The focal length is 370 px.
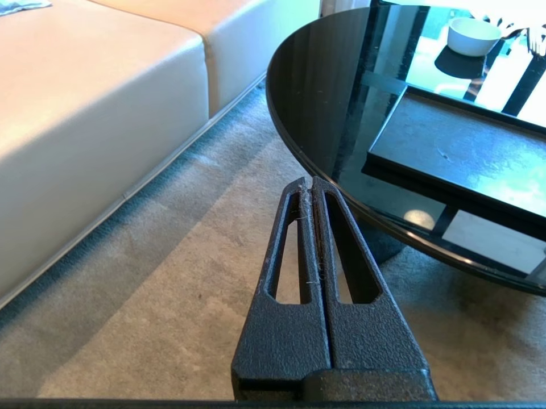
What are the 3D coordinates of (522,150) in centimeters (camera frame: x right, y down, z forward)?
(41.3, -9.0, 61.0)

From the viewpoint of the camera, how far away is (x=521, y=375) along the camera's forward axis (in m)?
0.793

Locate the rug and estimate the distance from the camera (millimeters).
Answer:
[152,317], 852 millimeters

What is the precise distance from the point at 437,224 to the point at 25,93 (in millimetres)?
755

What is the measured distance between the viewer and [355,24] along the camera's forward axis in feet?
3.141

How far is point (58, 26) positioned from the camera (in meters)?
0.909

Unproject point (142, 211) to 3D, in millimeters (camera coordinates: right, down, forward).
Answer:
(-380, 23, 1089)

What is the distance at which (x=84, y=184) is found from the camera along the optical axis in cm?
78.9

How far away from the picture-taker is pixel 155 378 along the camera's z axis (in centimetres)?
76.1

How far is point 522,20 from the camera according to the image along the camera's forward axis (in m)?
1.029

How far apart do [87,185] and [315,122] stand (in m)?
0.502

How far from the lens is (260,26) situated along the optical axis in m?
1.200

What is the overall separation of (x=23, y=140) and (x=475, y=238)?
2.346 feet

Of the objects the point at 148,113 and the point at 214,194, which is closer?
the point at 148,113

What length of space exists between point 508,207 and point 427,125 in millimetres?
208

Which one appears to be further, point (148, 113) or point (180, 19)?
point (180, 19)

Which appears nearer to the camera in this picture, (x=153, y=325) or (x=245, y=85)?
(x=153, y=325)

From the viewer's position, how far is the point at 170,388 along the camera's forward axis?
0.748m
